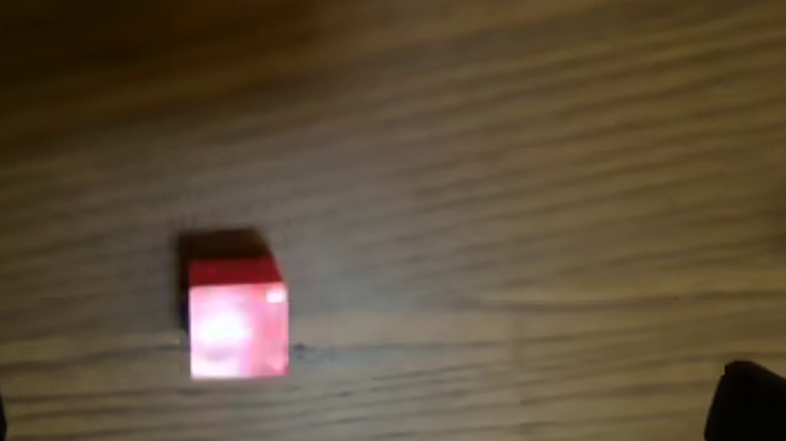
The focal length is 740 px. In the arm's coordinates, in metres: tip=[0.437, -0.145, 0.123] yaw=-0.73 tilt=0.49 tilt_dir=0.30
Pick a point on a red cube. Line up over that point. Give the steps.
Red cube: pixel (237, 287)
Spot straight below the gripper: (259, 226)
Gap right in the picture ≈ -0.008 m
Gap up in the picture ≈ -0.012 m
Picture right, in the arm's axes = (cos(yaw), sin(yaw)) = (cos(-0.73), sin(-0.73)) = (0.745, -0.667)
Picture up, in the arm's axes = (-sin(yaw), cos(yaw)) = (0.667, 0.745)
Move = gap right * picture right + gap up * picture up = -0.008 * (0.745, -0.667) + (-0.012) * (0.667, 0.745) = (-0.014, -0.004) m
Target = tip + move = (0.437, -0.145) + (-0.014, -0.004) = (0.423, -0.149) m
Length of the move = sqrt((-0.014)^2 + (-0.004)^2) = 0.015 m
Lined up before the move (within 0.02 m)? 0.015 < 0.02, so yes
